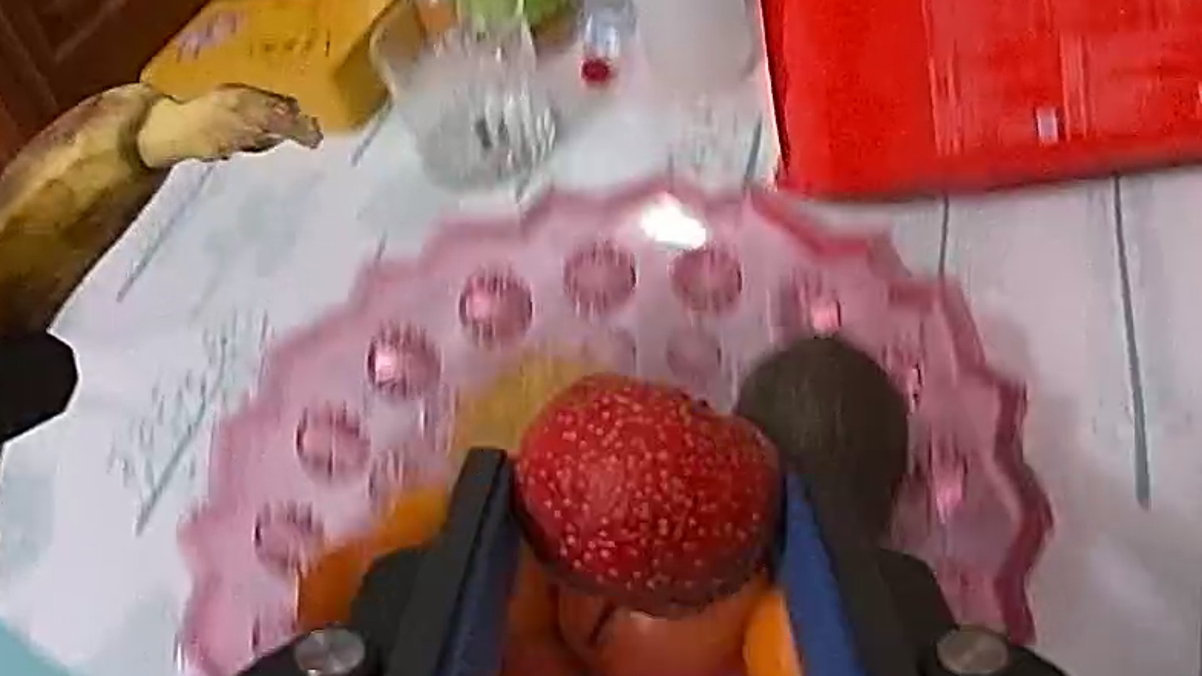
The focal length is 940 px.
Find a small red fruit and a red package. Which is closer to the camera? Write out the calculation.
Small red fruit: at (646, 491), depth ≈ 10.4 cm
Red package: at (1038, 6), depth ≈ 36.2 cm
Depths: 10.4 < 36.2
Closer: small red fruit
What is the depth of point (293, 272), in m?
0.47
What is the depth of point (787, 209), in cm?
34.3
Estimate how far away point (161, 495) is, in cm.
37.8
